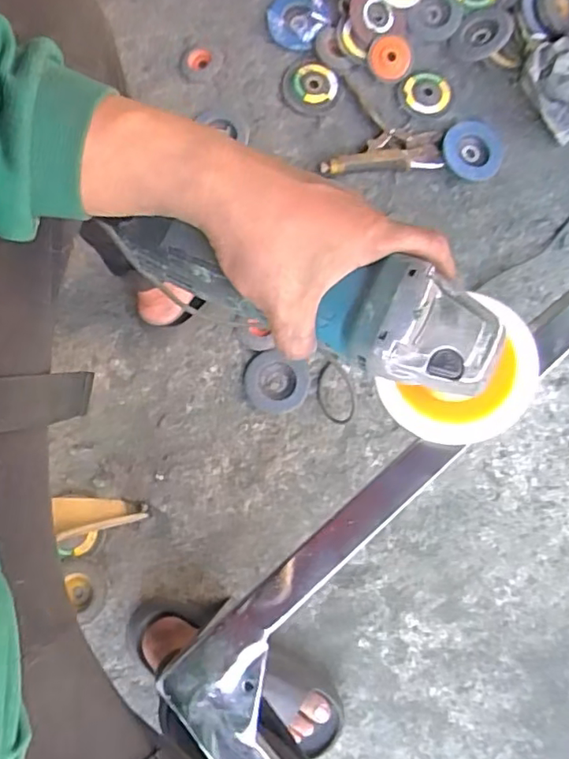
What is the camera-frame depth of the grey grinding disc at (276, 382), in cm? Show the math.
Edges: (242, 381), (311, 381)
Real span parallel to the image plane: about 10.0 cm
Span in pixels = 311 - 242 = 69 px
Focal length: about 580 px
Distance = focal length * real span / span in pixels = 580 * 10.0 / 69 = 84.1 cm
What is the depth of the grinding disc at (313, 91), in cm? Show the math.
Edges: (280, 87), (339, 87)
Real span parallel to the image plane: about 9.6 cm
Span in pixels = 339 - 280 = 59 px
Distance = focal length * real span / span in pixels = 580 * 9.6 / 59 = 94.4 cm
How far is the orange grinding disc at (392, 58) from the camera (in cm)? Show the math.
Edges: (389, 34), (389, 82)
Real span parallel to the image plane: about 7.7 cm
Span in pixels = 82 - 34 = 48 px
Distance = focal length * real span / span in pixels = 580 * 7.7 / 48 = 93.0 cm
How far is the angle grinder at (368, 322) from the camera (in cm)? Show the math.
Edges: (139, 217), (505, 431)
Real span parallel to the image plane: about 25.6 cm
Span in pixels = sqrt((505 - 139)^2 + (431 - 217)^2) = 424 px
Distance = focal length * real span / span in pixels = 580 * 25.6 / 424 = 35.0 cm
